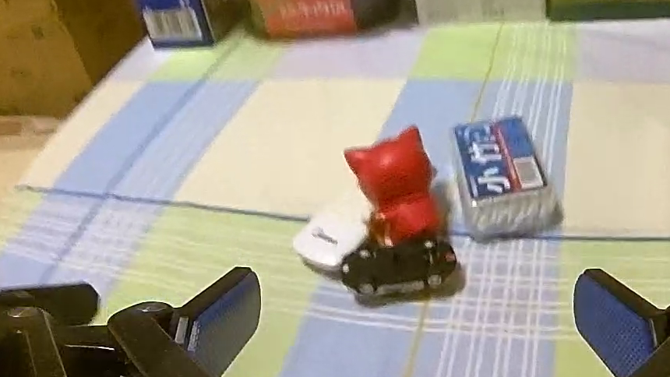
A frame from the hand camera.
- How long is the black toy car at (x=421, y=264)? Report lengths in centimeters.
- approximately 6.5 centimeters
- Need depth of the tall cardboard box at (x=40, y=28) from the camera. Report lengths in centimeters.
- approximately 101.6 centimeters
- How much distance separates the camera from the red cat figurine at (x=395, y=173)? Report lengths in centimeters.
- approximately 33.7 centimeters
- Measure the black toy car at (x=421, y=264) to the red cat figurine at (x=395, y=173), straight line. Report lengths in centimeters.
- approximately 5.5 centimeters
